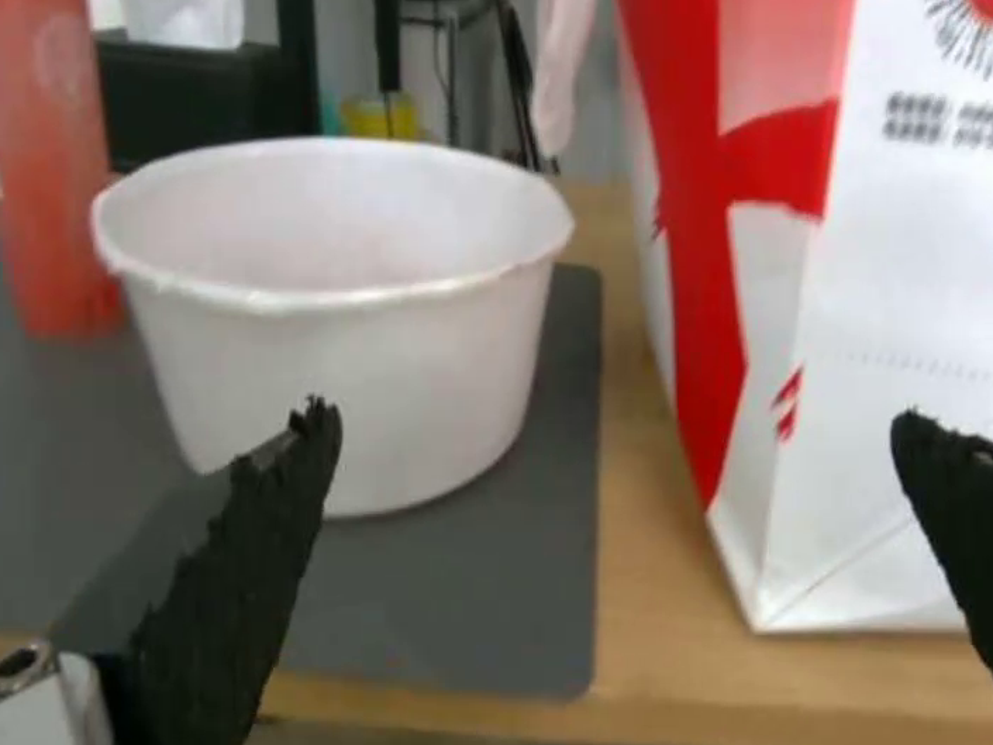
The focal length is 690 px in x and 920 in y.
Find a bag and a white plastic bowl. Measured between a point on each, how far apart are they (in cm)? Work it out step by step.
Bag: pixel (940, 151), depth ≈ 23.1 cm
White plastic bowl: pixel (286, 313), depth ≈ 25.8 cm
Gap across the image ≈ 23.5 cm
Depth gap = 25.8 - 23.1 = 2.7 cm
Distance = √(gap across the image² + depth gap²) = √(23.5² + 2.7²) = 23.7 cm
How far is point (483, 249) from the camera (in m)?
0.44
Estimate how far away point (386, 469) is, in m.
0.31
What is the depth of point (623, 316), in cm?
53.5
